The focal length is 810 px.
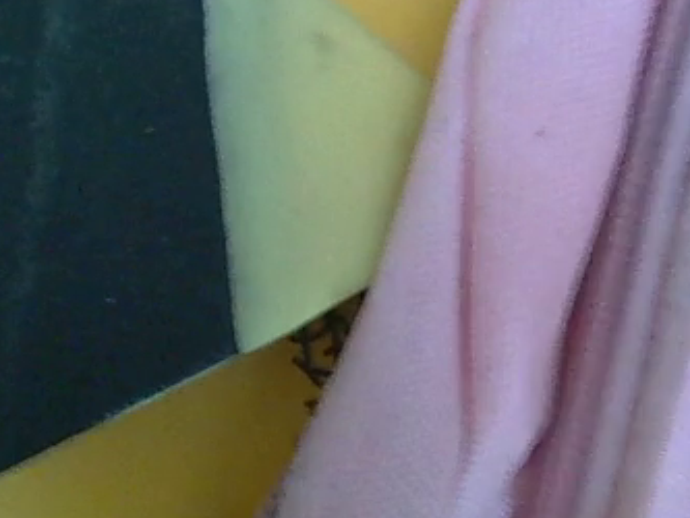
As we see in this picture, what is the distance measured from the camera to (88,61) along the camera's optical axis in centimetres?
6.7

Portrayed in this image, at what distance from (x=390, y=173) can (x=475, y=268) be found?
13 millimetres

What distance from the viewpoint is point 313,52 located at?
7.6 centimetres

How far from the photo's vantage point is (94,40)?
0.221ft

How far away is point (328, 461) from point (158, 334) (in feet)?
0.072

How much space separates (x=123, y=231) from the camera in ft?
0.217

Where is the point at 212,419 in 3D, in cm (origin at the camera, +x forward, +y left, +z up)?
(8.9, 1.4, -1.8)

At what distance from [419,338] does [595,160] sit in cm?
2.8

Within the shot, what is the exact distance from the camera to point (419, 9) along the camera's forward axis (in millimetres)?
95

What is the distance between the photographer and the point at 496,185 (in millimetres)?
82

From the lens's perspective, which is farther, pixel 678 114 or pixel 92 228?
pixel 678 114

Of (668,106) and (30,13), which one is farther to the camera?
(668,106)

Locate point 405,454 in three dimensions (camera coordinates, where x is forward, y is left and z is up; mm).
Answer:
(77, -6, -19)

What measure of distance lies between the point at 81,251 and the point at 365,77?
32 millimetres

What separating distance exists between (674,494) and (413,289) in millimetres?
39

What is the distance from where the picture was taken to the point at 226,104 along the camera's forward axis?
0.233 feet

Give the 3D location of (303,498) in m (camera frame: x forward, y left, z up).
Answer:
(0.077, 0.004, -0.023)

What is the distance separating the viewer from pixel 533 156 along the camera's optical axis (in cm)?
8.3

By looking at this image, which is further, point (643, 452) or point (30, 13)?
point (643, 452)

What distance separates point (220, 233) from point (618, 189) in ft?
0.155

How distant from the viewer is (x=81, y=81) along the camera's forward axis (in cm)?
6.7
